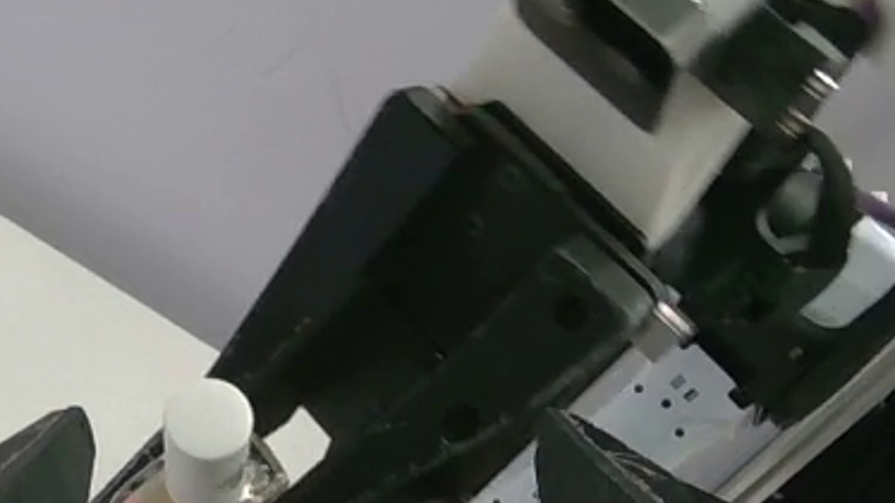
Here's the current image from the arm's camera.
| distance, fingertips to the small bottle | 3 centimeters |
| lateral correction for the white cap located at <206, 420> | left by 2 centimeters |
